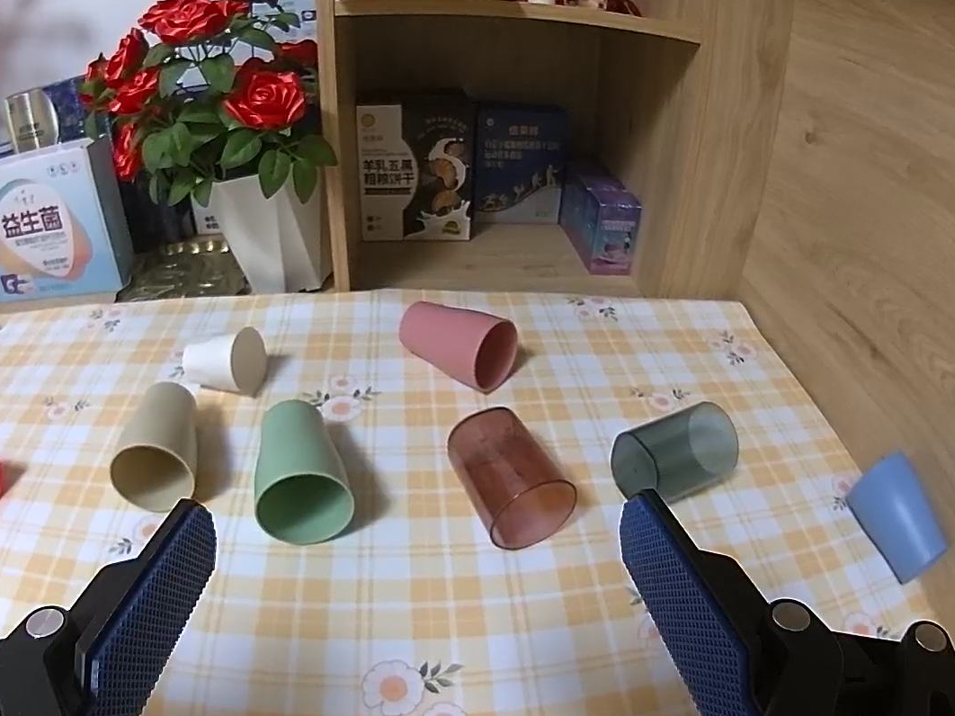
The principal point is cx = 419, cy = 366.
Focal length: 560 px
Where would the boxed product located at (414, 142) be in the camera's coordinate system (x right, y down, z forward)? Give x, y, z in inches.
[0.1, -12.6, 30.5]
